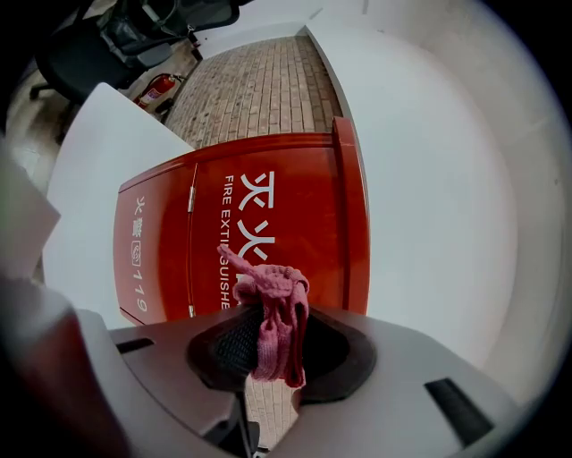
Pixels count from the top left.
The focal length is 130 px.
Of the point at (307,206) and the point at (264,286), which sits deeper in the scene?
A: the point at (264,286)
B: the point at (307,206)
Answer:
B
